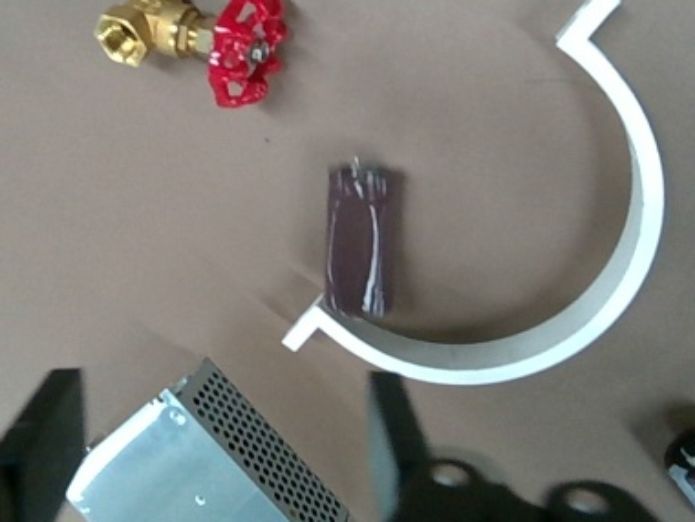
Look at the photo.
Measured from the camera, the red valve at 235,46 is 275 mm away.
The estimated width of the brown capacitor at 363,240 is 32 mm.
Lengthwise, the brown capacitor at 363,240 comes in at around 66 mm.
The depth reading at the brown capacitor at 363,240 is 304 mm.
